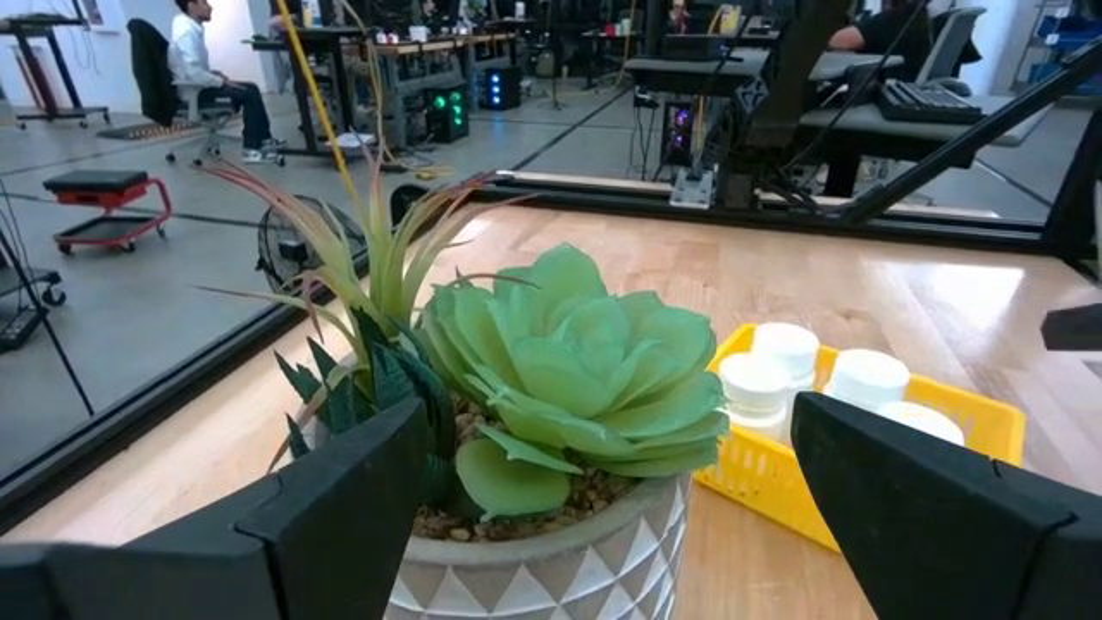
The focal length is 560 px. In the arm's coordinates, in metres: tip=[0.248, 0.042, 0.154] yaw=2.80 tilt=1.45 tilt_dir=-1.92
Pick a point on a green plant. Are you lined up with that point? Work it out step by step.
Green plant: pixel (551, 369)
Going straight down, the gripper lands: below the picture
Offset right in the picture ≈ -0.010 m
Offset up in the picture ≈ 0.037 m
Picture right, in the arm's axes = (cos(yaw), sin(yaw)) = (cos(2.80), sin(2.80)) = (-0.942, 0.335)
Picture up, in the arm's axes = (-sin(yaw), cos(yaw)) = (-0.335, -0.942)
Move = offset right · picture right + offset up · picture up = -0.010 · (-0.942, 0.335) + 0.037 · (-0.335, -0.942) = (-0.003, -0.038) m
New position = tip + move = (0.248, 0.042) + (-0.003, -0.038) = (0.245, 0.004) m
Distance to move = √((-0.003)² + (-0.038)²) = 0.038 m
Lined up (within 0.02 m)? 0.038 ≥ 0.02, so no
